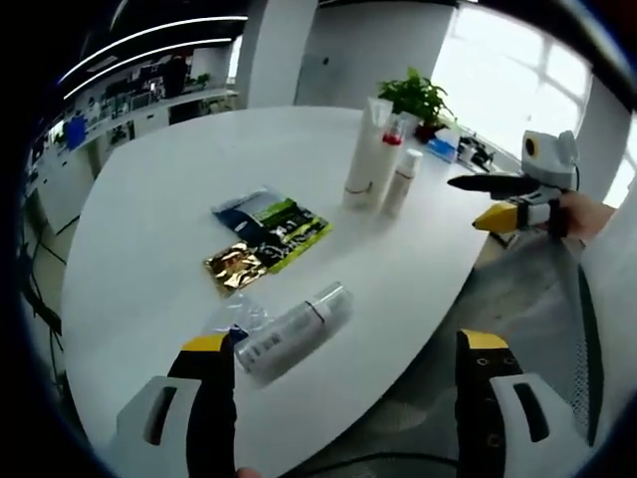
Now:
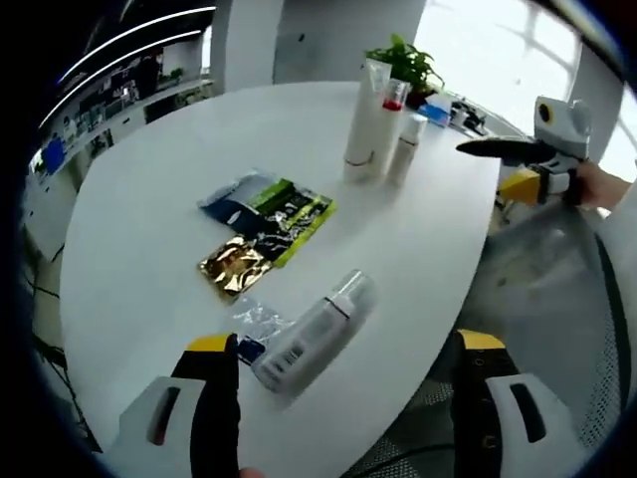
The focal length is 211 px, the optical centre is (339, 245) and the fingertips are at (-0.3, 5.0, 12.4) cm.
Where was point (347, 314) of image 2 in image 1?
[324, 318]
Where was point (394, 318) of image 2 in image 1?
[368, 329]
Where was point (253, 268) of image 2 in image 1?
[251, 270]
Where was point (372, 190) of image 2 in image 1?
[368, 217]
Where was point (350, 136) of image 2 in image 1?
[352, 166]
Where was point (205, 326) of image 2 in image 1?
[201, 314]
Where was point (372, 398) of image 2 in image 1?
[340, 395]
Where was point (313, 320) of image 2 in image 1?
[295, 319]
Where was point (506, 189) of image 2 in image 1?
[481, 221]
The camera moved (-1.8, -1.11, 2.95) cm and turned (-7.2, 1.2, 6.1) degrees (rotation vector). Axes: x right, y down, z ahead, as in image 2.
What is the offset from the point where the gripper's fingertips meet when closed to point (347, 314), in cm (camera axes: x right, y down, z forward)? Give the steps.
Same point in image 1: (324, 318)
Lens distortion: small
Without the rotation = (324, 318) rotated by (7.2, -1.2, -6.1) degrees = (326, 291)
Shift in y = 291 - 314 = -23 px
Pixels from centre = 291 - 245 = 46 px
Depth = (focal length * move down - pixels from centre * move ahead) / shift = (211 * (-1.11) - 46 * 2.95) / (-23) = (-234.21 - 135.7) / (-23) = -369.91 / (-23) = 16.1 cm
Right of the camera ~ 0.7 cm
Down from the camera ~ 5.5 cm
Offset = (right, down, depth) - fingertips = (0.7, 5.5, 16.1) - (-0.3, 5.0, 12.4) = (1.0, 0.5, 3.7) cm
Between the fingers? no
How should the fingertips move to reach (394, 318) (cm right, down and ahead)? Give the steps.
Same point in image 1: (368, 329)
Lens distortion: small
Without the rotation = (368, 329) rotated by (7.2, -1.2, -6.1) degrees = (369, 296)
Shift in x = 369 - 394 = -25 px
Pixels from centre = 369 - 339 = 30 px
Depth = (focal length * move right - pixels from centre * move ahead) / shift = (211 * (-1.8) - 30 * 2.95) / (-25) = (-379.8 - 88.5) / (-25) = -468.3 / (-25) = 18.7 cm
Right of the camera ~ 5.2 cm
Down from the camera ~ 6.9 cm
Offset = (right, down, depth) - fingertips = (5.2, 6.9, 18.7) - (-0.3, 5.0, 12.4) = (5.5, 1.9, 6.3) cm
Between the fingers? no
